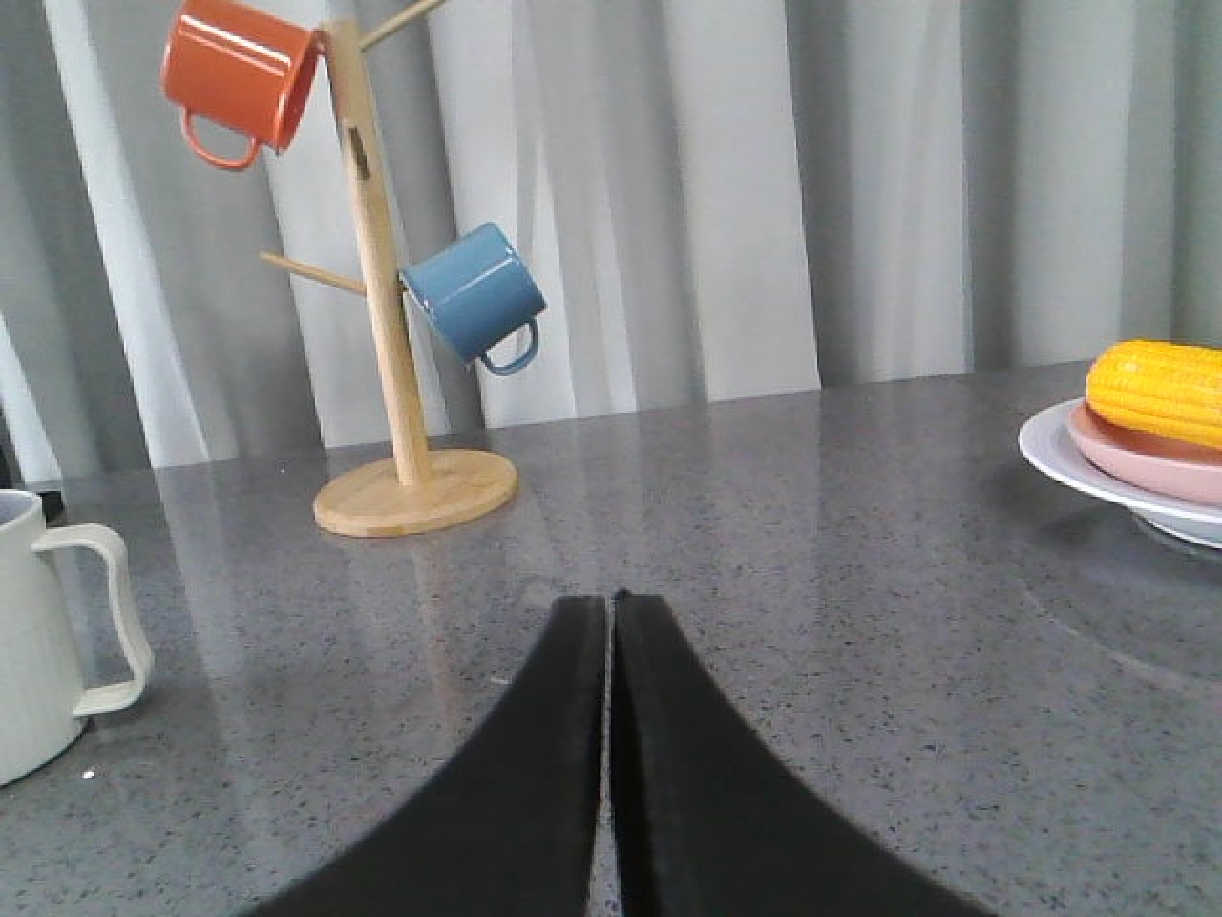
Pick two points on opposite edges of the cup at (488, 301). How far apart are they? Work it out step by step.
Actual span ≈ 6.8 cm
Endpoints: (437, 335), (530, 275)
Span in pixels = √((530 − 437)² + (335 − 275)²) = 111 px
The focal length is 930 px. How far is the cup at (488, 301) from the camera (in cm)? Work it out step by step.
Distance = focal length × actual span / span in pixels = 930 × 6.8 / 111 = 57.0 cm
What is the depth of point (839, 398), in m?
0.737
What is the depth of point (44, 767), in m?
0.367
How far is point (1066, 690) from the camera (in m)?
0.344
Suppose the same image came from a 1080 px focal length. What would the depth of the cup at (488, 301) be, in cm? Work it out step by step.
Distance = focal length × actual span / span in pixels = 1080 × 6.8 / 111 = 66.2 cm
